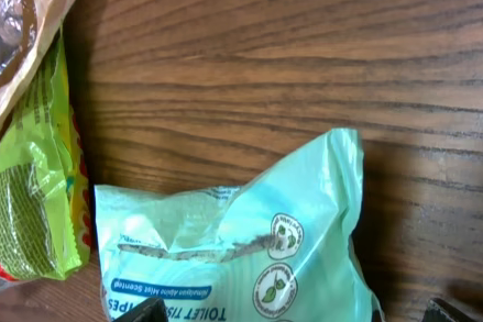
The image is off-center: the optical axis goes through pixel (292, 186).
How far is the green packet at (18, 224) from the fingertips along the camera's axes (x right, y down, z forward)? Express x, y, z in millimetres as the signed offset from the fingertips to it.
(-148, -14, 96)
